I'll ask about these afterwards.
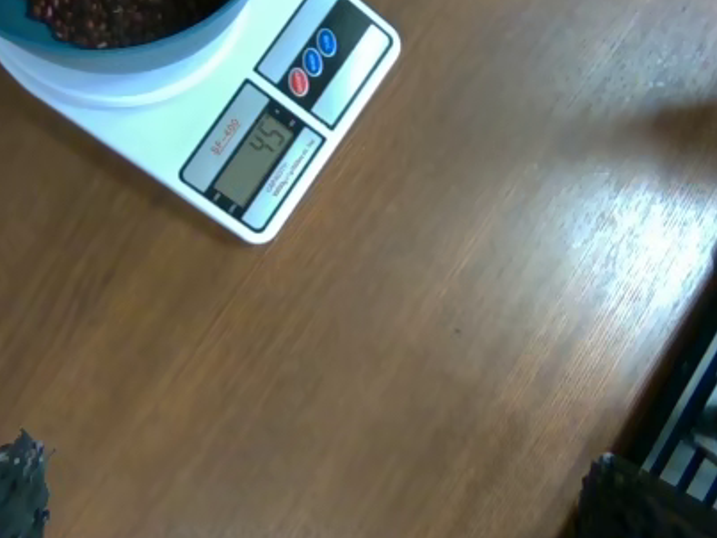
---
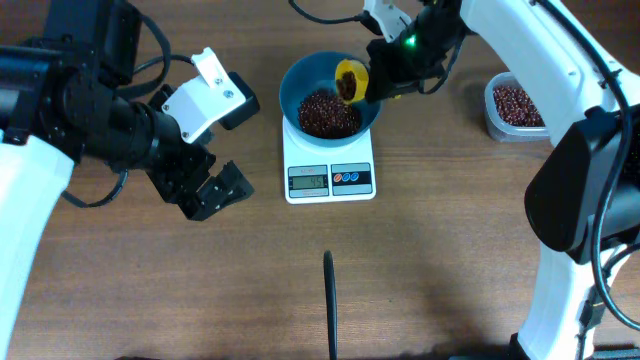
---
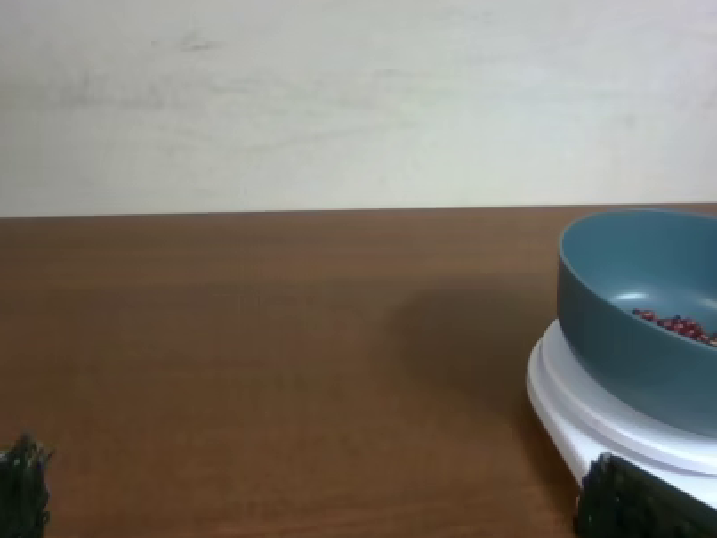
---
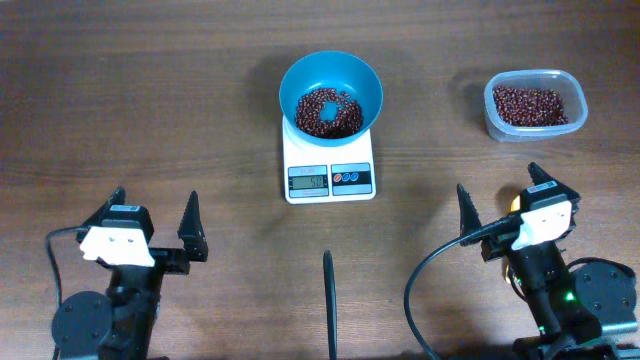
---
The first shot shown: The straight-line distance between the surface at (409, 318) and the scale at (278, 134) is 13.3 cm.
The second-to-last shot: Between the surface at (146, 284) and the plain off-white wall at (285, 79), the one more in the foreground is the surface at (146, 284).
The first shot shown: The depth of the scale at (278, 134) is 32.4 cm.
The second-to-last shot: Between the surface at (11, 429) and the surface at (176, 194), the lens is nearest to the surface at (11, 429).
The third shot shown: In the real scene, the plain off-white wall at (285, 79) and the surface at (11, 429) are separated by 39.2 cm, point to point.
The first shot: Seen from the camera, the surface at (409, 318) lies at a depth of 35.3 cm.
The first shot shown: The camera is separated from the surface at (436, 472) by 35.0 cm.
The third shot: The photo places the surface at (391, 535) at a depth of 28.4 cm.
